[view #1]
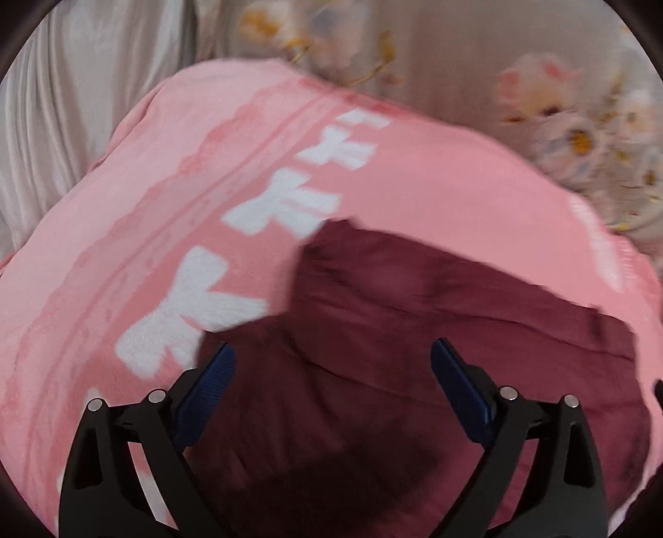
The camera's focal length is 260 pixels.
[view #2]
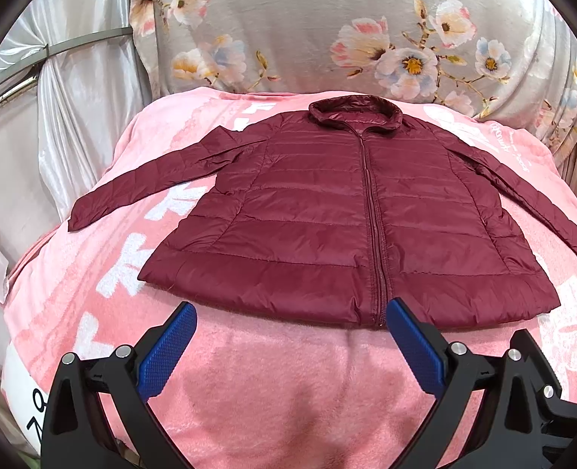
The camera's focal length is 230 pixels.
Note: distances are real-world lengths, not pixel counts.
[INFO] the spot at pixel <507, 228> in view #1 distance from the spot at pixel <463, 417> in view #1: 30.2cm
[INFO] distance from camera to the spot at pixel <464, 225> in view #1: 27.1cm
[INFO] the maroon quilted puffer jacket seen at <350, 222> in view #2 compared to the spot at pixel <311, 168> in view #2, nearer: the maroon quilted puffer jacket seen at <350, 222> in view #2
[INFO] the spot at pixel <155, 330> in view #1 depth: 14.2cm
